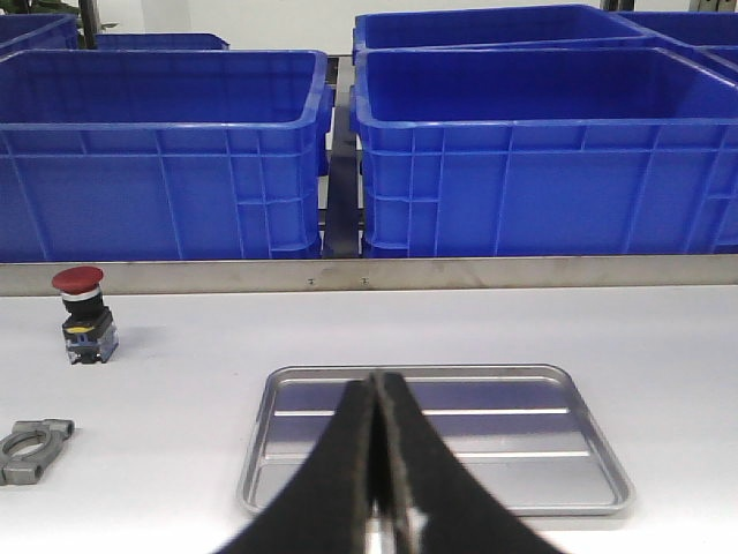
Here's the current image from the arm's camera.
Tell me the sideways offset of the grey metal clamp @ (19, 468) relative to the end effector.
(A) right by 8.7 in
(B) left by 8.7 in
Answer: B
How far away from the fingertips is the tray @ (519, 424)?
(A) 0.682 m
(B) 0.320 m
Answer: B
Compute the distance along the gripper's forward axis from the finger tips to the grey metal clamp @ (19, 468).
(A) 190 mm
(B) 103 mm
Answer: A
